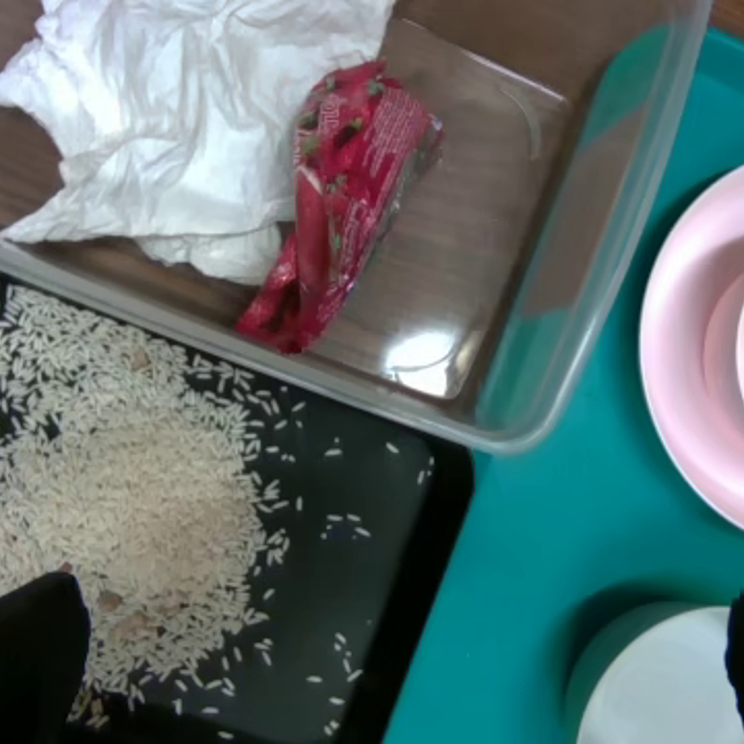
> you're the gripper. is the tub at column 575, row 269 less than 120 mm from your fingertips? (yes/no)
no
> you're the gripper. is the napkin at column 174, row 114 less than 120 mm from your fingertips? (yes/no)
no
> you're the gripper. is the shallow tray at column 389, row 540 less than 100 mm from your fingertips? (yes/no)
no
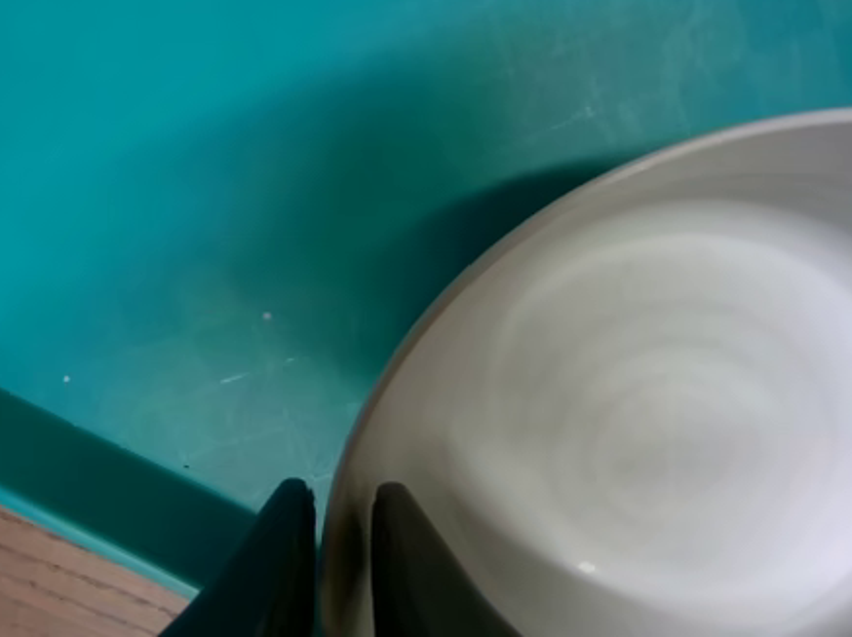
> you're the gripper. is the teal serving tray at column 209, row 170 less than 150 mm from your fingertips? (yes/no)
yes
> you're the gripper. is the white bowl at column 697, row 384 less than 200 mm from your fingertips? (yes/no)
yes
